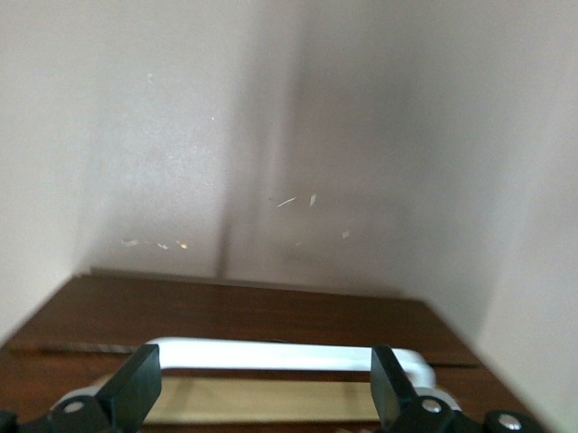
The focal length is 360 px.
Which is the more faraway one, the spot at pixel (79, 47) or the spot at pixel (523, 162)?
spot at pixel (523, 162)
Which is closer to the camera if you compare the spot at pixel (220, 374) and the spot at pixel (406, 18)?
spot at pixel (220, 374)
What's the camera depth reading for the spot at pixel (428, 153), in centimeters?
33.2
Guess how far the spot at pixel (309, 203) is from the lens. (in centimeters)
32.9
